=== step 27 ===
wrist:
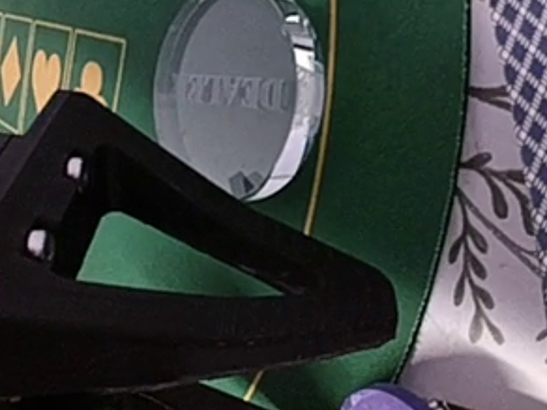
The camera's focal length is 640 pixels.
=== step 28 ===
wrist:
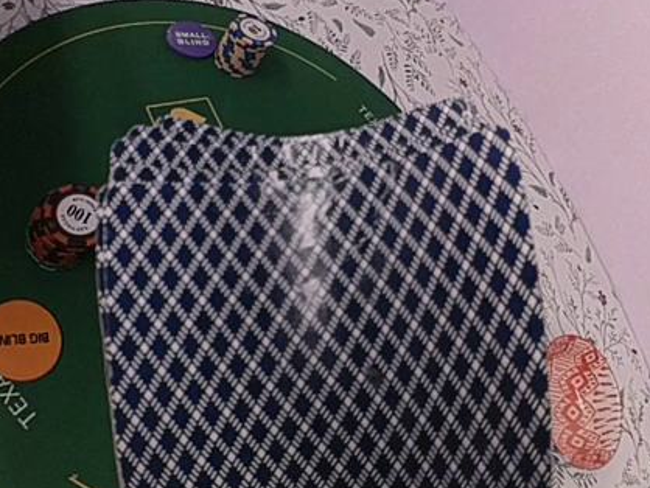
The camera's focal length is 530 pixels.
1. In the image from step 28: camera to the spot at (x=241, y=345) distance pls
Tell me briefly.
Looks like 68 mm.
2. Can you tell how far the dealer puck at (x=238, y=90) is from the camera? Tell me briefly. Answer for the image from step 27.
Looks like 164 mm.
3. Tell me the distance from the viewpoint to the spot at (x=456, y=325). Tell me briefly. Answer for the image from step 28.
Approximately 68 mm.
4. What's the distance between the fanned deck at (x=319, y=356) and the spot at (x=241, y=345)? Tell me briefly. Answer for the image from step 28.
Around 10 mm.
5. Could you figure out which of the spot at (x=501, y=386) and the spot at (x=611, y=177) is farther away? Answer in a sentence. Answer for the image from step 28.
The more distant is the spot at (x=611, y=177).
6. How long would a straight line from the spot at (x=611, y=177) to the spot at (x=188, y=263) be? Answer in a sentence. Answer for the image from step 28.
I'd say 624 mm.
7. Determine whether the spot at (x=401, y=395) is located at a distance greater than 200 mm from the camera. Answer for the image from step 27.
no
